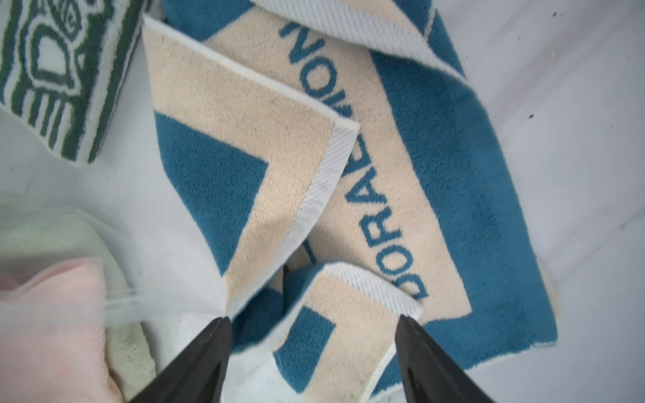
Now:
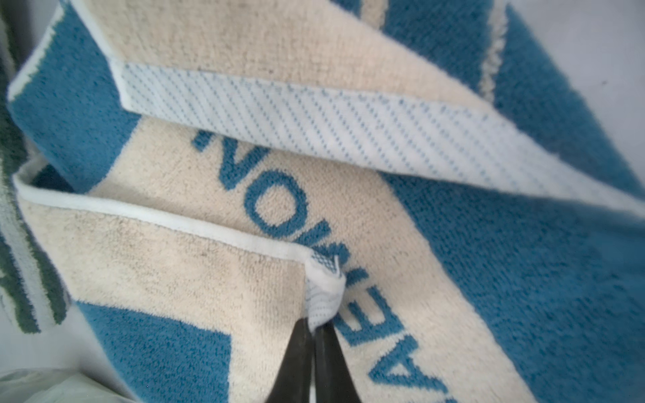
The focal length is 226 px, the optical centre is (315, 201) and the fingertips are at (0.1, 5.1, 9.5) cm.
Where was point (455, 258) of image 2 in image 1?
[402, 119]
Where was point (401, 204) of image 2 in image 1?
[383, 86]
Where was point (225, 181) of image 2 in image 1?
[292, 58]
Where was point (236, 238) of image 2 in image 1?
[297, 95]
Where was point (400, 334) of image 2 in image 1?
[368, 166]
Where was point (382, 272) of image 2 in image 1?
[366, 125]
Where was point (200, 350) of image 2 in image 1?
[243, 171]
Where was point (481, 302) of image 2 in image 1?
[410, 145]
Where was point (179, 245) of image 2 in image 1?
[258, 93]
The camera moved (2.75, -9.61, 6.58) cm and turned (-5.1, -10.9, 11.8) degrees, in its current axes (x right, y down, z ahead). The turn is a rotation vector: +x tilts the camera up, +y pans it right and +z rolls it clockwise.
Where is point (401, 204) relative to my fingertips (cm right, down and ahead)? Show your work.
Match in image 1: (383, 86)
Lens distortion: small, but non-square pixels can throw off triangulation
Depth by eye: about 8.1 cm
Right of the camera = (x - centre x) * depth / focal length = (401 - 315) * 8.1 / 226 = 3.1 cm
Down from the camera = (y - centre y) * depth / focal length = (204 - 201) * 8.1 / 226 = 0.1 cm
Offset = (right, down, depth) - fingertips = (3.1, 0.1, 8.1) - (0.1, 5.1, 9.5) = (3.0, -5.0, -1.4) cm
Would closing now pinch that exact spot? no
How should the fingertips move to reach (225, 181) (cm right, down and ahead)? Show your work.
Match in image 1: (292, 58)
Lens distortion: small, but non-square pixels can throw off triangulation
Depth by eye: about 8.6 cm
Right of the camera = (x - centre x) * depth / focal length = (225 - 315) * 8.6 / 226 = -3.4 cm
Down from the camera = (y - centre y) * depth / focal length = (181 - 201) * 8.6 / 226 = -0.8 cm
Offset = (right, down, depth) - fingertips = (-3.4, -0.8, 8.6) - (0.1, 5.1, 9.5) = (-3.5, -5.9, -0.9) cm
Would closing now pinch that exact spot? no
